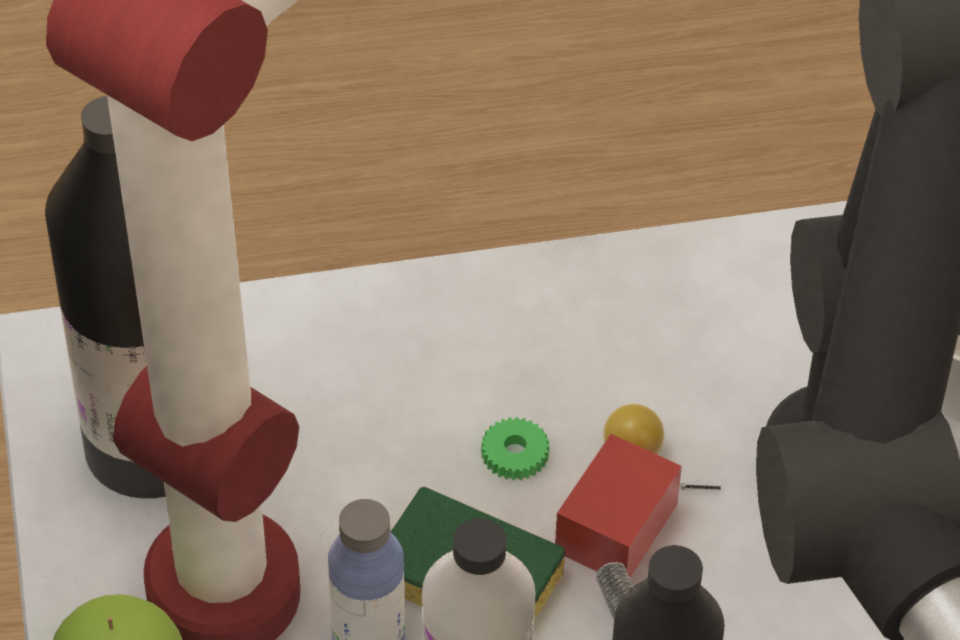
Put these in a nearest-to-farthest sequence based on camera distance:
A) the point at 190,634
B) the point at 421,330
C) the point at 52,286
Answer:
the point at 190,634 < the point at 421,330 < the point at 52,286

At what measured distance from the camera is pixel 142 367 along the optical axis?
1.668 metres

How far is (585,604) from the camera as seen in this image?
1.724 metres

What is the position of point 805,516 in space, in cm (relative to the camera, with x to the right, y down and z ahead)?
(16.0, 9.6, 134.8)

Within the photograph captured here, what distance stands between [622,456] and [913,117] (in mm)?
427

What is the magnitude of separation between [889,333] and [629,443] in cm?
40.4

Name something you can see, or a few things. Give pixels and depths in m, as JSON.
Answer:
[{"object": "ball", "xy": [636, 426], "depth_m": 1.765}, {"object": "bottle", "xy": [478, 589], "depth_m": 1.552}]

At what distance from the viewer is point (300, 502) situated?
1771 millimetres

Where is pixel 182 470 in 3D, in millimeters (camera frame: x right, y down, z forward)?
(-169, 86, 1562)

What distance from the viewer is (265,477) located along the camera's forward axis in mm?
1592

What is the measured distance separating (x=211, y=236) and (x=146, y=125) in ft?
0.312

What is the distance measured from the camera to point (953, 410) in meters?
1.810

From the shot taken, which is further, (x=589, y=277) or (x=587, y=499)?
(x=589, y=277)

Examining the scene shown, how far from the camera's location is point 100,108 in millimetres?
1562

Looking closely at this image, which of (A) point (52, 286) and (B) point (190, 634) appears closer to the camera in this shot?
(B) point (190, 634)

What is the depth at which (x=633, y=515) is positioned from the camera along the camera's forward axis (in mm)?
1716

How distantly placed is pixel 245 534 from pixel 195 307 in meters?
0.222

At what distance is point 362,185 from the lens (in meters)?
2.964
